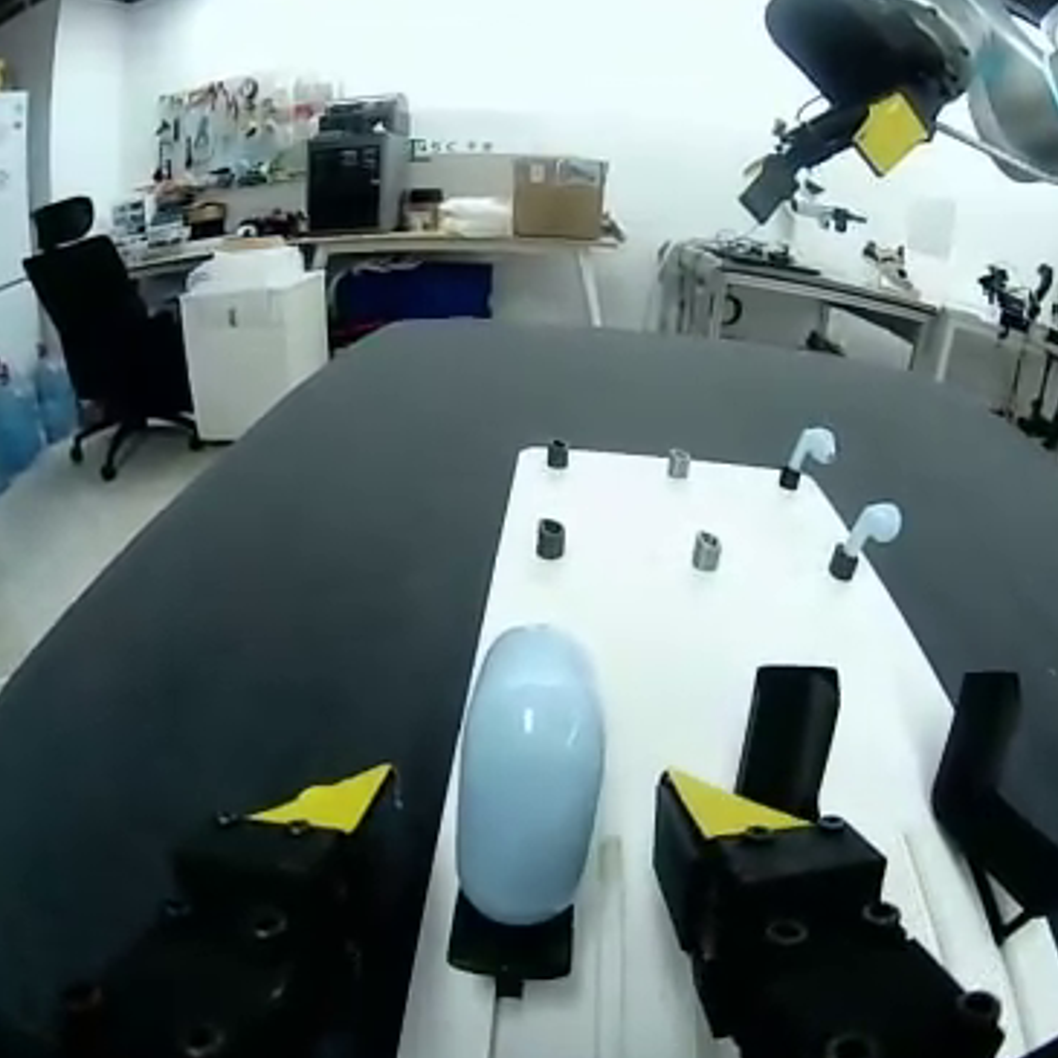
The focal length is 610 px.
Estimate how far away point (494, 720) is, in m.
0.089
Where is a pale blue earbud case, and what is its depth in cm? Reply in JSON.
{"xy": [526, 743], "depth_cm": 8.6}
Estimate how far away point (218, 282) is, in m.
1.814
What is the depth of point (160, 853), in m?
0.122
